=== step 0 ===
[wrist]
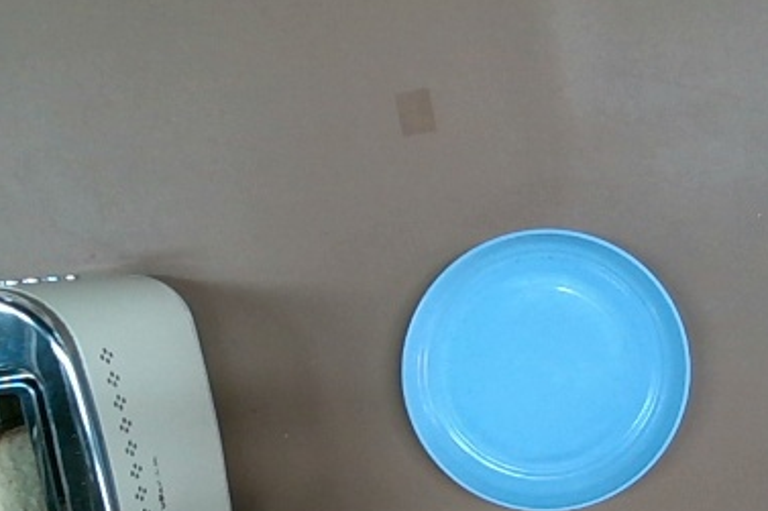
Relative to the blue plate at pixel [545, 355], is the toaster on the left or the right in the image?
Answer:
left
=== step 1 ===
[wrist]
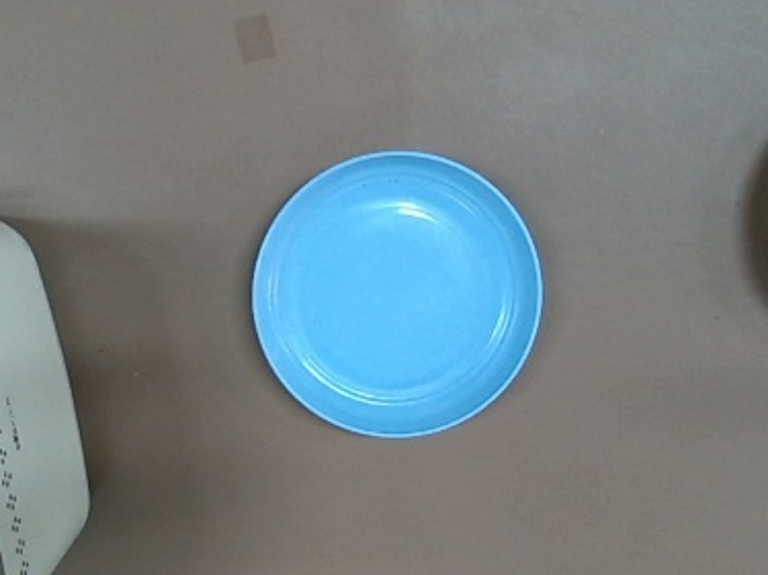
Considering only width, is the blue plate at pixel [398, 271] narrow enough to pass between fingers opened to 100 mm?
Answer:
no
